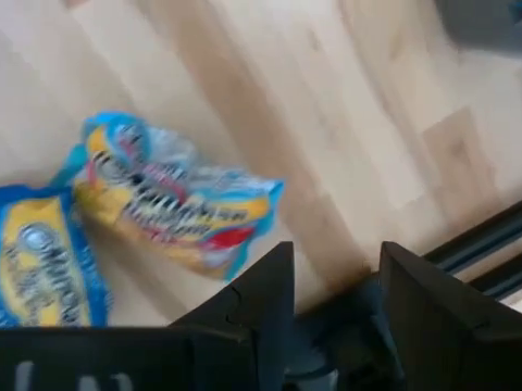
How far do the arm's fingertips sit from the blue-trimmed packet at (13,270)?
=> 22.4 cm, roughly.
